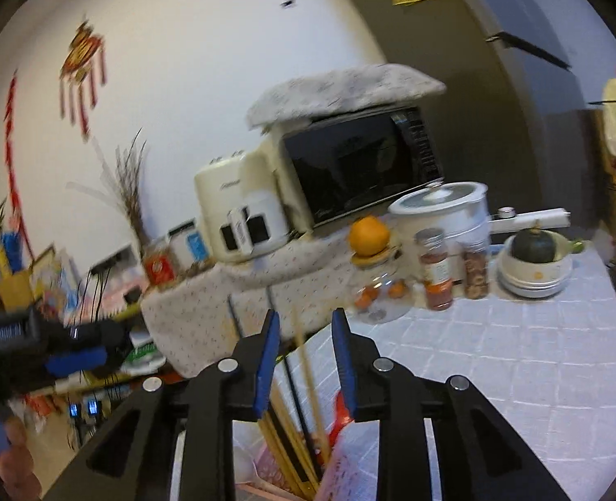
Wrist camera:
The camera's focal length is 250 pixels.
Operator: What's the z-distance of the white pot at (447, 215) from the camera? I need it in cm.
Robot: 41.9 cm.
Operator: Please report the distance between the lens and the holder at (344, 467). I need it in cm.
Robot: 16.6 cm.
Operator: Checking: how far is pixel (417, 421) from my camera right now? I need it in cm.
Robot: 5.1 cm.
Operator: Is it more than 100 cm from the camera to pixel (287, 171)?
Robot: No.
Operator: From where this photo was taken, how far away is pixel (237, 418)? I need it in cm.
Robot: 6.3 cm.
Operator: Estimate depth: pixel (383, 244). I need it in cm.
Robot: 45.3 cm.
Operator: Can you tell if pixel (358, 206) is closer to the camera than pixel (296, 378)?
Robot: No.
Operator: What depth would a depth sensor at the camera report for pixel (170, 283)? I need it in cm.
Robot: 66.0 cm.
